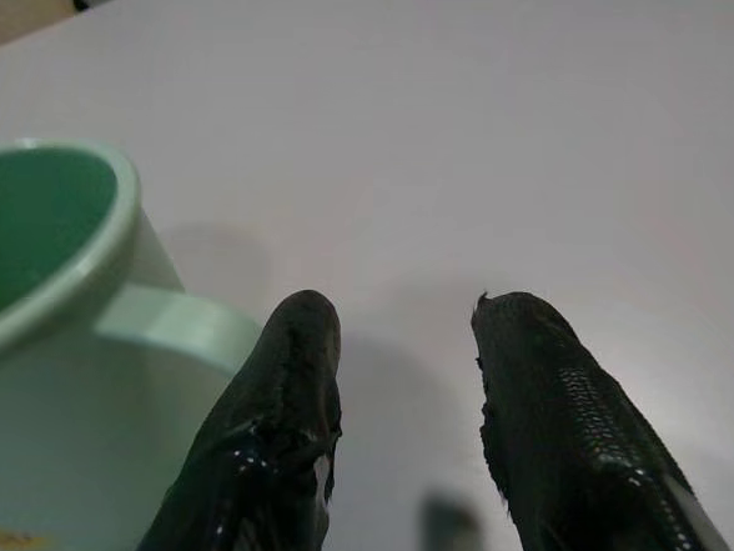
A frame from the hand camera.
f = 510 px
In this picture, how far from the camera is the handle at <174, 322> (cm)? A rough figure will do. 11 cm
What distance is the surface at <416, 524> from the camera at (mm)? 137 mm
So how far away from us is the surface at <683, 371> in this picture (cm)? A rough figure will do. 16 cm
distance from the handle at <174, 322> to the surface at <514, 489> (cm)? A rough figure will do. 7 cm
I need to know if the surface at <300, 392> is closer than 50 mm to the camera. No
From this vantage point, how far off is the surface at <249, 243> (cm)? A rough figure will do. 24 cm
